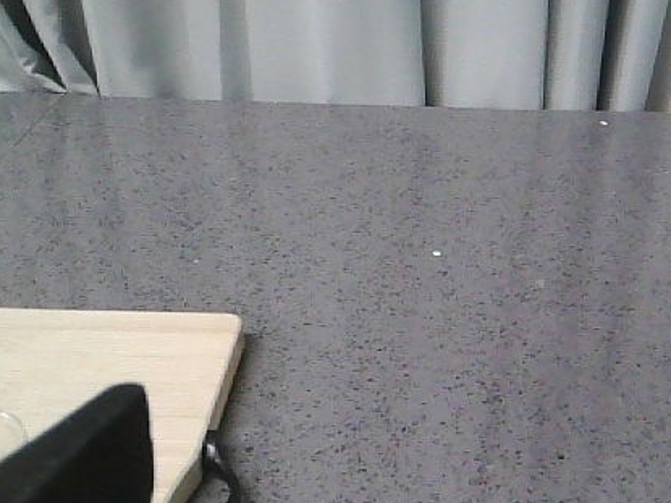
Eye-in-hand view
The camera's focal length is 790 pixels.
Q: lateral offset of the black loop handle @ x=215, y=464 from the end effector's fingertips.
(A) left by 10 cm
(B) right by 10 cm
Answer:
A
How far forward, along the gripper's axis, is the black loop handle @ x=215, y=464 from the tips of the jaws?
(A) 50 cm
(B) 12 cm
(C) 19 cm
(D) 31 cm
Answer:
C
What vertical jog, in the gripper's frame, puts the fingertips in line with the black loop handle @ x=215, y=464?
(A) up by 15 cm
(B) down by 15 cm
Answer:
B
